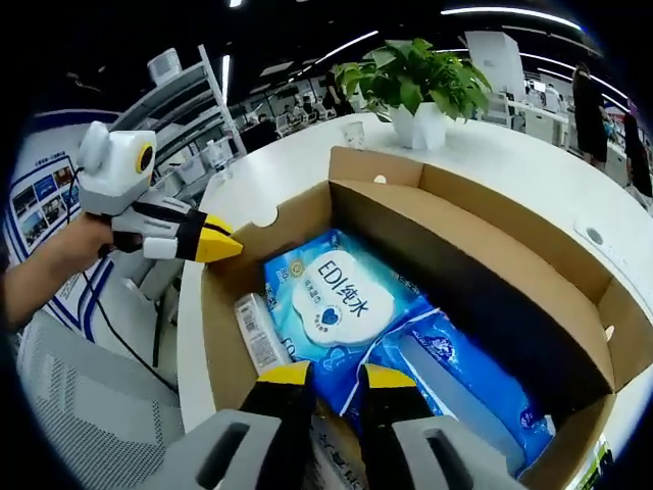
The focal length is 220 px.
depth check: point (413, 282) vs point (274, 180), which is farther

Point (274, 180).

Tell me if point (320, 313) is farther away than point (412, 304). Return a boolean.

True

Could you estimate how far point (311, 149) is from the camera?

73.6 centimeters.

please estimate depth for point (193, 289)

31.0 centimeters.

